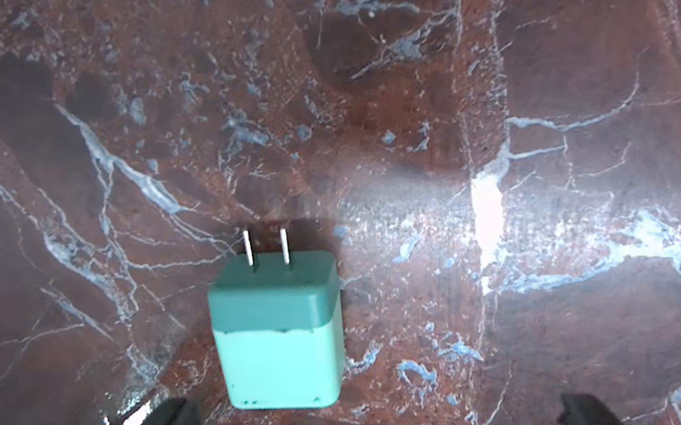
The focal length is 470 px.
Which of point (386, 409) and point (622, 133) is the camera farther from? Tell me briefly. Point (386, 409), I'd say.
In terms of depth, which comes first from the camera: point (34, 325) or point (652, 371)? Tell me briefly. Going with point (652, 371).
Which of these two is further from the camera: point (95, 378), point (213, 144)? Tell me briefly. The farther one is point (95, 378).
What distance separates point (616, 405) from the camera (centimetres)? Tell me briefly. Close to 18.7 centimeters.
